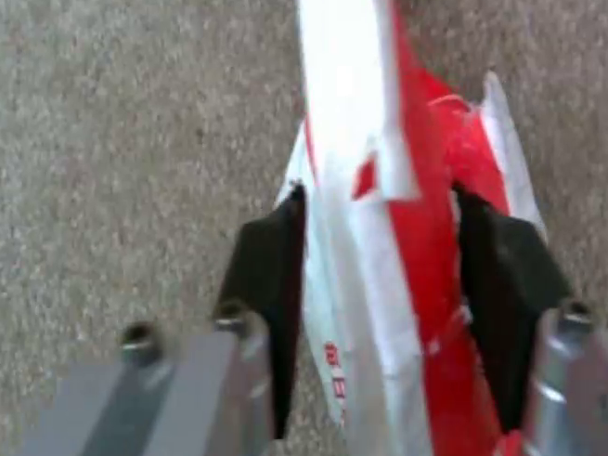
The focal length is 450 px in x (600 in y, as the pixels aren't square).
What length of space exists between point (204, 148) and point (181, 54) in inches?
1.04

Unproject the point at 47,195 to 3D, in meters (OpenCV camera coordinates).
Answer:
(-0.097, -0.009, 0.180)

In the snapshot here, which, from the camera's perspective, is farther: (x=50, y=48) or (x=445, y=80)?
(x=50, y=48)

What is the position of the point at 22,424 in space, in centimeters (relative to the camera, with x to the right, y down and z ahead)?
(-11.1, 5.8, 18.8)

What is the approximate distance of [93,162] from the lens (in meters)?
0.175

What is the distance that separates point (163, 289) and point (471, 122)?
11.6cm

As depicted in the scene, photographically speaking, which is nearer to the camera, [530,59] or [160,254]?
[530,59]

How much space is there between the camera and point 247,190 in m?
0.163

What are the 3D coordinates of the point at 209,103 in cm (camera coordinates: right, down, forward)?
(-3.3, -3.3, 16.4)

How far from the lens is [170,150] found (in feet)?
0.553

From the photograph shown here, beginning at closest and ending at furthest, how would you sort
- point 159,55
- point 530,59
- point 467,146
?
point 467,146
point 530,59
point 159,55

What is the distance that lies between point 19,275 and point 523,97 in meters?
0.192

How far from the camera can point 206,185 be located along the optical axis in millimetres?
166

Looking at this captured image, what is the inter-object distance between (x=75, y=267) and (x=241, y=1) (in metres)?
0.098

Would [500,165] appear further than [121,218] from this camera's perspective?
No

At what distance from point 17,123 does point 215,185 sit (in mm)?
81

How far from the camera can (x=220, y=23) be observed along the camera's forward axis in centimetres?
16.2

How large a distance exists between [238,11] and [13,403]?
5.71 inches

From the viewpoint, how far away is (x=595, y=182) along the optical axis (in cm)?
13.8

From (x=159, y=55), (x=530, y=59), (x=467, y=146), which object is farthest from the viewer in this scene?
(x=159, y=55)

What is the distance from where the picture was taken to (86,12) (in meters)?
0.172

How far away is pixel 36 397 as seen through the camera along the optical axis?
186 mm

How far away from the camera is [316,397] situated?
0.162m
